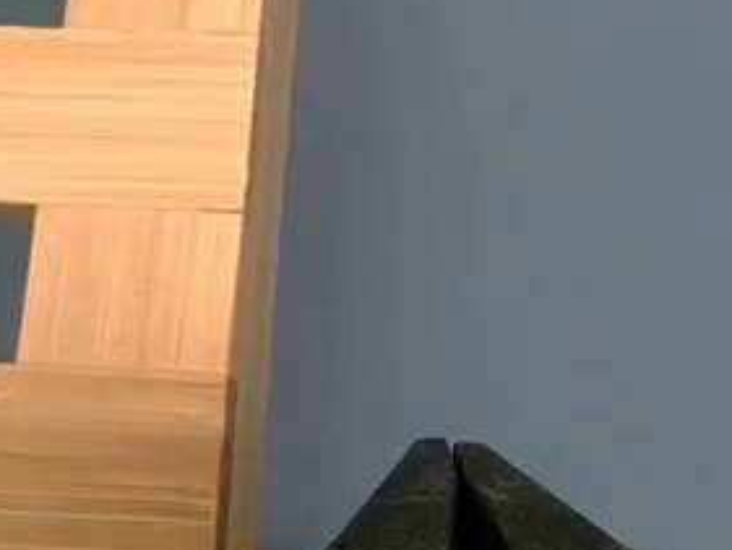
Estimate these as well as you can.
Can you tell how far the surface at (467,222) is from the camera, in millimetres? No need to be exact. Digits only.
253
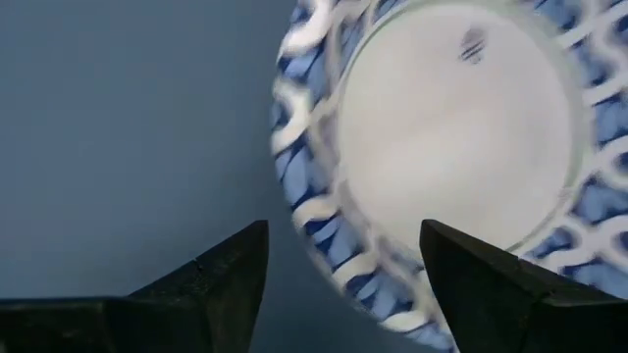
Can you tell how far the surface at (519,128) is from the camera, in millimetres? No need to be exact. Digits only.
167
